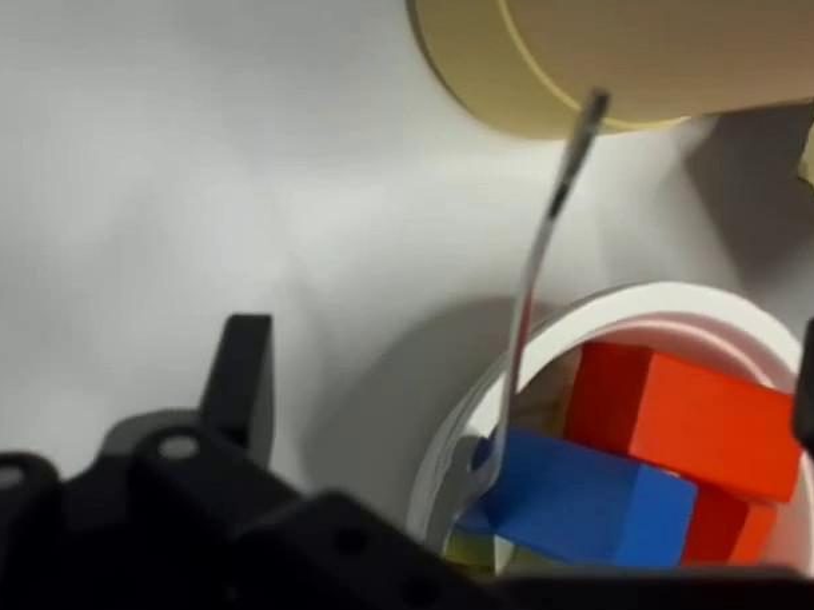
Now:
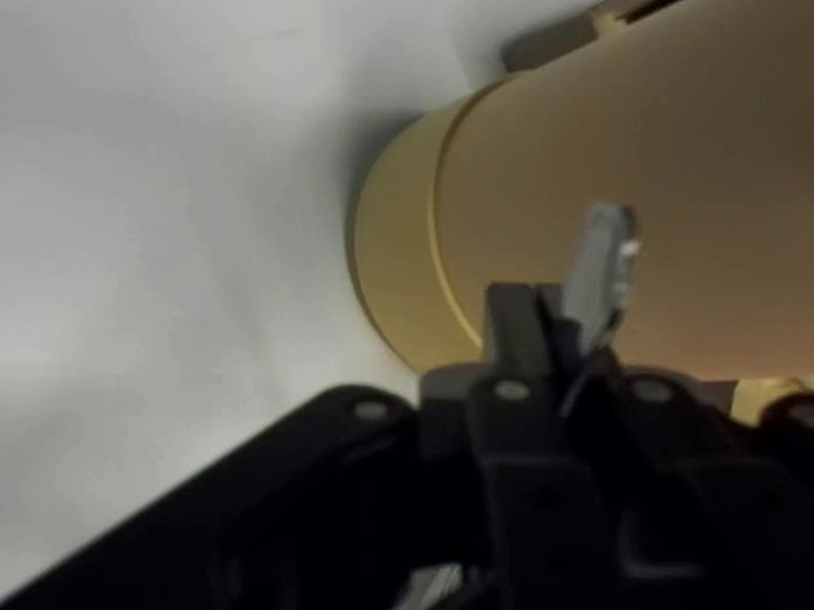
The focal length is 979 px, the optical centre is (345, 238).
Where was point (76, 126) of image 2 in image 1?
out of view
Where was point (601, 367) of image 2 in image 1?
on the gripper
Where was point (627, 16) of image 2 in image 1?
out of view
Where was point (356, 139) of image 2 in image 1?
out of view
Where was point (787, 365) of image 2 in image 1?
out of view
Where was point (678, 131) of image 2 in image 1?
out of view
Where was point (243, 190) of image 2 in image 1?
out of view
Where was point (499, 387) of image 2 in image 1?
on the gripper
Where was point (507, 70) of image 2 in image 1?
out of view
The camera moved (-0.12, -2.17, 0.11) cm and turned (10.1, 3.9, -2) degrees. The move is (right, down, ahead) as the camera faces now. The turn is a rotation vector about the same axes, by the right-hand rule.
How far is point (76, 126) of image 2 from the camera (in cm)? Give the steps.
Same point in image 1: out of view, so can't triangulate
Depth by eye ≈ 26.8 cm
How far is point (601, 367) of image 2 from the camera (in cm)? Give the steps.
Same point in image 1: it moves with the camera, so can't triangulate
Depth by eye ≈ 13.7 cm
